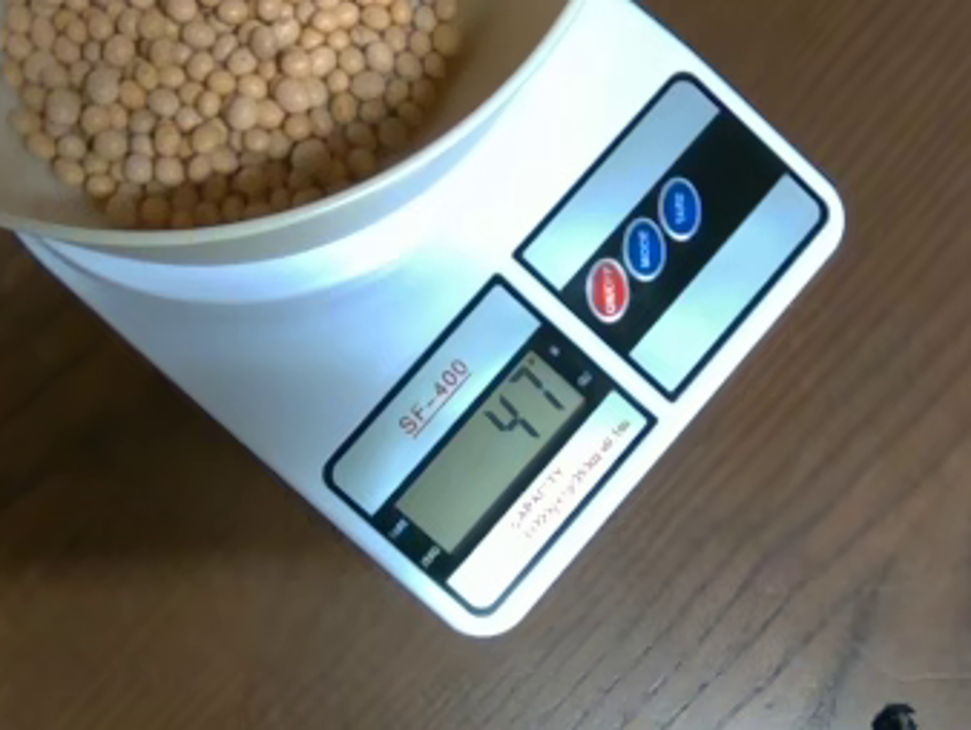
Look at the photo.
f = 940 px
Q: How far from the camera would you say the display is? [centimetres] No need to be exact. Just the number.
A: 24
Q: How far from the camera would you say the white scale is? [centimetres] No need to be exact. Just the number.
A: 24
Q: How far from the camera would you say the red button is? [centimetres] No need to be exact. Just the number.
A: 24
